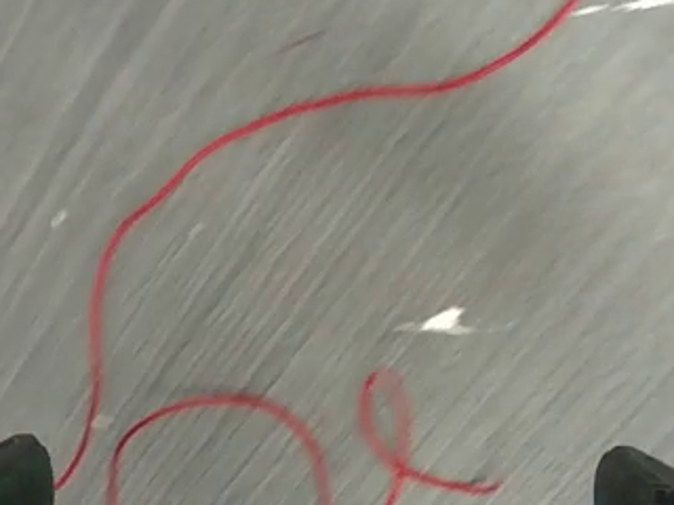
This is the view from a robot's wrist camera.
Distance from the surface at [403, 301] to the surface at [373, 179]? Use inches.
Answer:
1.5 inches
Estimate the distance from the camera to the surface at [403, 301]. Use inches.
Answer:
11.1 inches
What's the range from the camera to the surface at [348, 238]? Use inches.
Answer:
11.1 inches
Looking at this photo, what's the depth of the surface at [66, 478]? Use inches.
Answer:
12.3 inches
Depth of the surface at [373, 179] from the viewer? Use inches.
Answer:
10.9 inches
